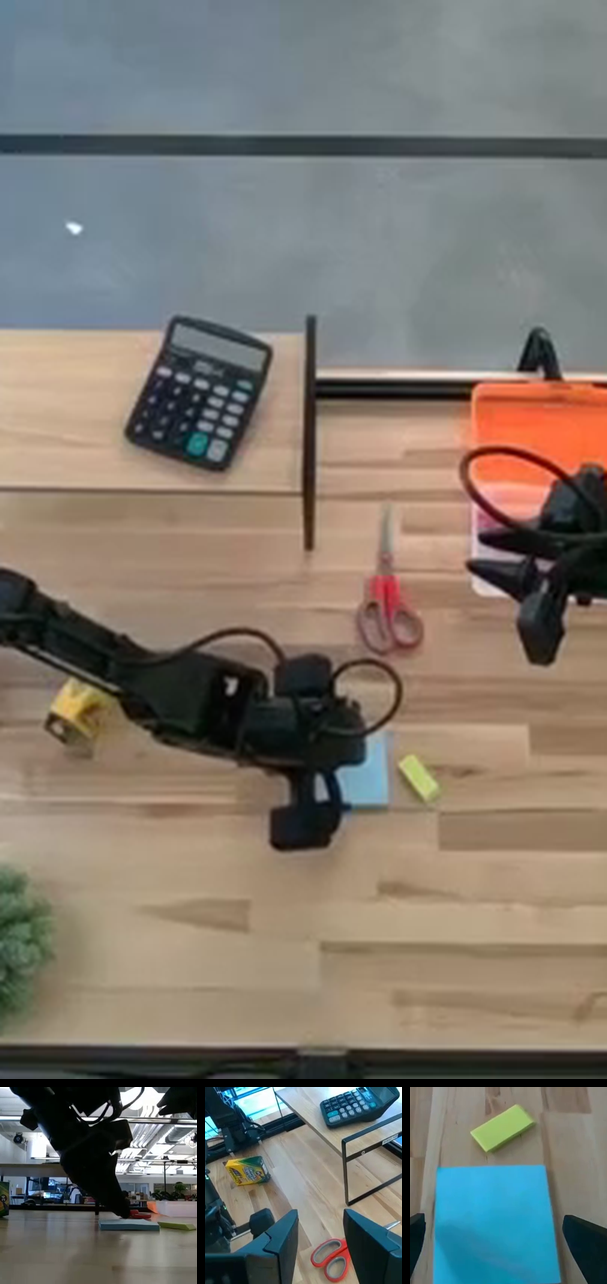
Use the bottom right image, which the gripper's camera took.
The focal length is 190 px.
Hey, how wide's the tiny yellow block near (502, 1126)?
Answer:
2.2 centimeters
